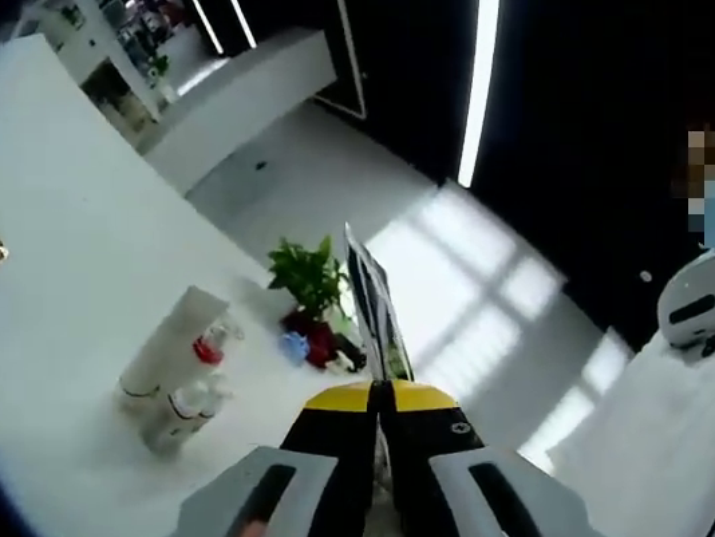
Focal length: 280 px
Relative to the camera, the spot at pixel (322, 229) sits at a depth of 279.4 centimetres.
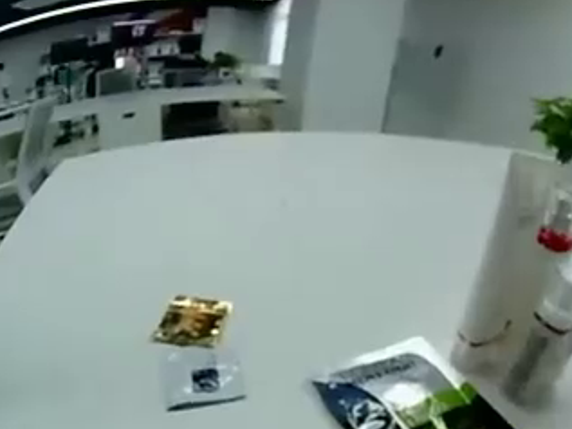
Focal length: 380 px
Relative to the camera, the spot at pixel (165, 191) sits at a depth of 66.0 centimetres.
